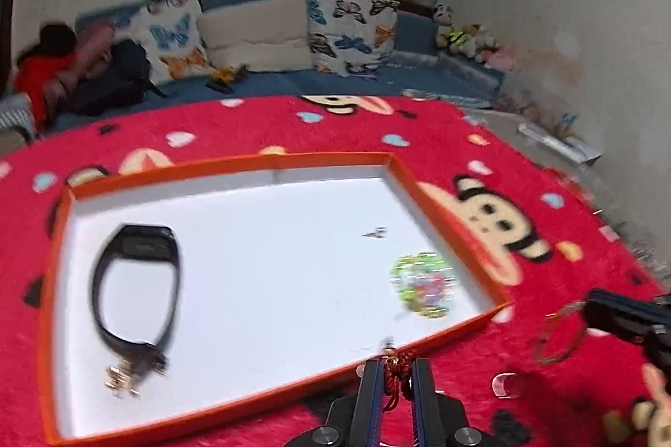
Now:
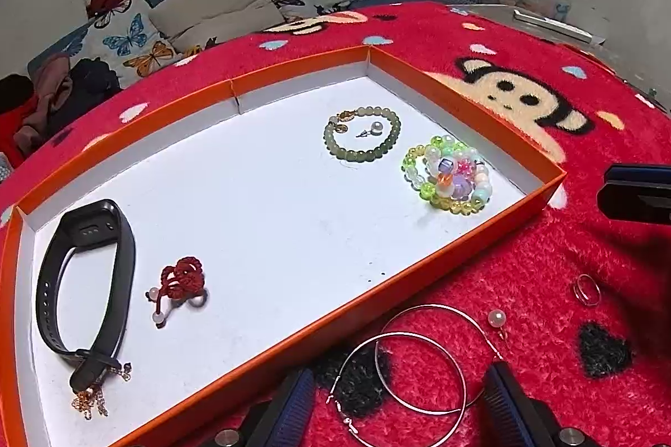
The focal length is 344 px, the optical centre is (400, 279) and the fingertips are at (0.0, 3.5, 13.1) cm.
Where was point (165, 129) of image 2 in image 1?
[215, 177]
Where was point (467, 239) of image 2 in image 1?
[428, 339]
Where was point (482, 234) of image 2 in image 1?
[439, 337]
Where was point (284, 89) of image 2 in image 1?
[315, 174]
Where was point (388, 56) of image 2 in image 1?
[402, 167]
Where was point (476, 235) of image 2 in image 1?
[435, 338]
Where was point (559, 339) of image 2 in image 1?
[479, 415]
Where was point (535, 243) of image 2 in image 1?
[477, 345]
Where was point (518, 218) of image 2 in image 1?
[469, 329]
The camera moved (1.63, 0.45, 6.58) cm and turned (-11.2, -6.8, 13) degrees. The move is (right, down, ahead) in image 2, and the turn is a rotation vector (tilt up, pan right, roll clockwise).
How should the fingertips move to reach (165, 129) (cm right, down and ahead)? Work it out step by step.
In image 1: (215, 177)
Lens distortion: too large to triangulate
Depth by eye ~ 17.3 cm
Right of the camera ~ -15.6 cm
Down from the camera ~ -10.0 cm
Offset = (right, down, depth) - fingertips = (-15.6, -10.0, 17.3) - (0.0, 3.5, 13.1) = (-15.6, -13.5, 4.2) cm
Between the fingers? no
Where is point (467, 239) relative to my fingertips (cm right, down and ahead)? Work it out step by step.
In image 1: (428, 339)
Lens distortion: too large to triangulate
Depth by eye ~ 12.9 cm
Right of the camera = (x - centre x) * depth / focal length = (467 - 400) * 12.9 / 344 = 2.5 cm
Down from the camera = (y - centre y) * depth / focal length = (239 - 279) * 12.9 / 344 = -1.5 cm
Offset = (right, down, depth) - fingertips = (2.5, -1.5, 12.9) - (0.0, 3.5, 13.1) = (2.5, -5.0, -0.2) cm
Between the fingers? no
